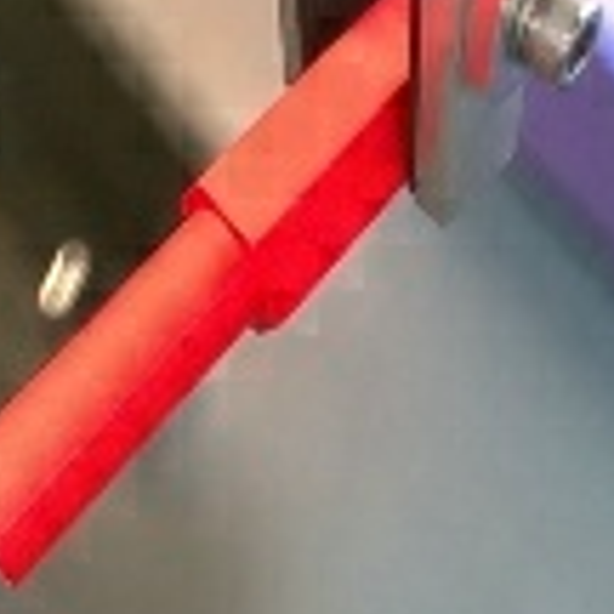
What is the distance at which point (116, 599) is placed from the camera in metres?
0.210

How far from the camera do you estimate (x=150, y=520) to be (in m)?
0.221

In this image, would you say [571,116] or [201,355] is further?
[571,116]

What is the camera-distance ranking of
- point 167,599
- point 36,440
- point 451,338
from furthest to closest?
point 451,338 > point 167,599 > point 36,440

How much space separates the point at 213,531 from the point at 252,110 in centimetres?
11.5

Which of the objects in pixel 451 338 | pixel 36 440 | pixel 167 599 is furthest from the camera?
pixel 451 338

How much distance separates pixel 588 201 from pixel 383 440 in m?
0.100

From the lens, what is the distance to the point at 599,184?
0.936 feet

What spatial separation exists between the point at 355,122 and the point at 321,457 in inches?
4.43

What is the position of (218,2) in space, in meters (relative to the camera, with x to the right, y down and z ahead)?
(-0.031, -0.081, 0.314)

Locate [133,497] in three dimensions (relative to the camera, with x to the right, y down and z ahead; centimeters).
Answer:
(-4.3, 3.5, 22.3)

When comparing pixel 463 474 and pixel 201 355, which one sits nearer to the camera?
pixel 201 355

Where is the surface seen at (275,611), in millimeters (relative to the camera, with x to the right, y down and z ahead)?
(-7, 56, 218)

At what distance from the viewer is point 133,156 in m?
0.233

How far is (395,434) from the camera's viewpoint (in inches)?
9.80

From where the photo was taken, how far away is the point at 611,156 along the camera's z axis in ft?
0.914

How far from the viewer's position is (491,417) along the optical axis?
25.9cm

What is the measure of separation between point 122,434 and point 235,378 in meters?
0.115

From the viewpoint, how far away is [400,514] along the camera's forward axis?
0.779 ft

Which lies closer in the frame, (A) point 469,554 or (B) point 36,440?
(B) point 36,440

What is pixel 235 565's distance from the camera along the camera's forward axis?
221mm

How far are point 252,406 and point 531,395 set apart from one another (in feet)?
0.282

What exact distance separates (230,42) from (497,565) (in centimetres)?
15.9
